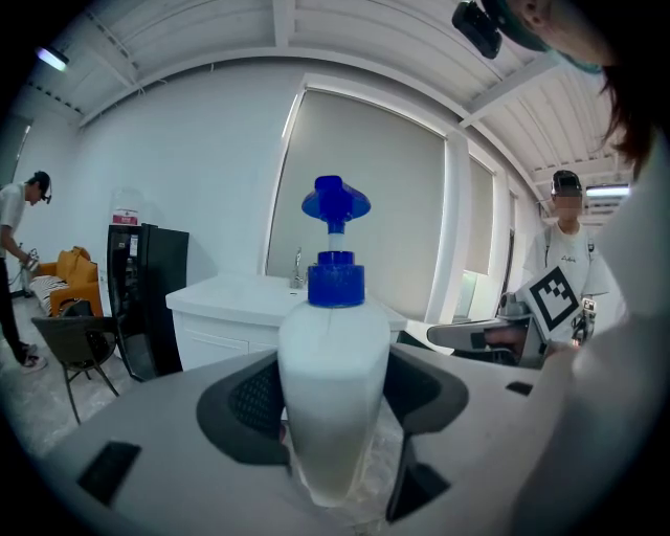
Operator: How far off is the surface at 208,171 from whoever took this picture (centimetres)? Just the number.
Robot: 79.4
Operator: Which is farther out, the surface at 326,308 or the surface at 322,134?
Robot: surface at 322,134
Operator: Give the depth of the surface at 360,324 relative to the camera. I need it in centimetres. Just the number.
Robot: 8.2
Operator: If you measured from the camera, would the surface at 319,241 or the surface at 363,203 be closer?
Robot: surface at 363,203
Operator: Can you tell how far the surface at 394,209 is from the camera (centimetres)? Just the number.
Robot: 130.4
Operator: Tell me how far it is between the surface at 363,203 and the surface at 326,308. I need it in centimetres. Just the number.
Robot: 6.8
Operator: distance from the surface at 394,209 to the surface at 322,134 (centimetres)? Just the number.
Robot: 89.5
